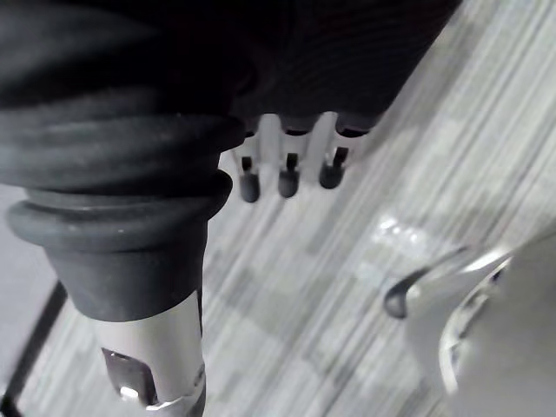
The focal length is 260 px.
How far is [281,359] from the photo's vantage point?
0.559 metres

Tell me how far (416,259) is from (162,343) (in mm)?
523

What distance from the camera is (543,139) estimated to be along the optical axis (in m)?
0.441

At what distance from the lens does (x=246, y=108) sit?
2.51 inches

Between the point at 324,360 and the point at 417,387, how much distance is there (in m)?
0.167

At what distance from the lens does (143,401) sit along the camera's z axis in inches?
2.92

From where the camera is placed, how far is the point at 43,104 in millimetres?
38

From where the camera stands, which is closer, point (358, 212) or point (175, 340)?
point (175, 340)

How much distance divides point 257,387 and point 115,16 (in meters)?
0.667

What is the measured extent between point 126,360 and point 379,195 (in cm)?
53.0

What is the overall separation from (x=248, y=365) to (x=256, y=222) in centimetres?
32.0

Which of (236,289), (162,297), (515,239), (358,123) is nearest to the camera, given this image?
(162,297)

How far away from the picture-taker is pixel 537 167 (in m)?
0.443

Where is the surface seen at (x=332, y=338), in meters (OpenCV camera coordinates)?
(0.123, 0.241, 0.528)

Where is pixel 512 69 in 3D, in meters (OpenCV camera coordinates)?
(0.436, -0.272, 0.463)

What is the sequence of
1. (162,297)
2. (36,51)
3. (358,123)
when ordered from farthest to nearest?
(358,123)
(162,297)
(36,51)

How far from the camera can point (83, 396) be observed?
2.456 feet

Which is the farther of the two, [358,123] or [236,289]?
[236,289]

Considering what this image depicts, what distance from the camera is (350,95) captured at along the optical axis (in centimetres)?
7.4

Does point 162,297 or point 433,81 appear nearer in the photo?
point 162,297

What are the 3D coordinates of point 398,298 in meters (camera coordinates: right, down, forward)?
(0.234, 0.147, 0.484)

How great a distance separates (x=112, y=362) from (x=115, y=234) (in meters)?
0.043

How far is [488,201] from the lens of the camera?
1.517 ft
